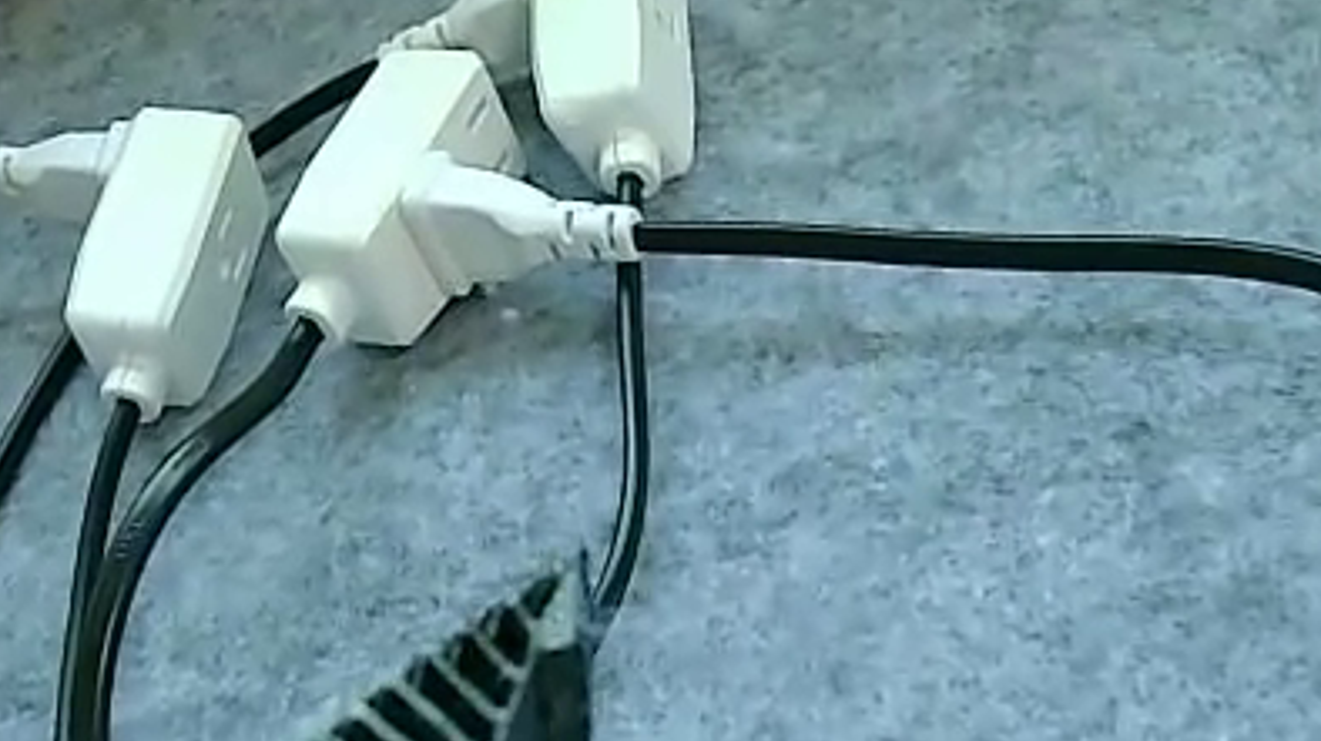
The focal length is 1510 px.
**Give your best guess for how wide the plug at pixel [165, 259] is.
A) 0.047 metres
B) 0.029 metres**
B) 0.029 metres

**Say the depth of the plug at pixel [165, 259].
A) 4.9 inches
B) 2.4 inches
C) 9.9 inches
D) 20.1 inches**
C) 9.9 inches

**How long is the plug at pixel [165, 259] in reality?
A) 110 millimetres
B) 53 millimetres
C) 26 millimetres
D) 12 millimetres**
B) 53 millimetres

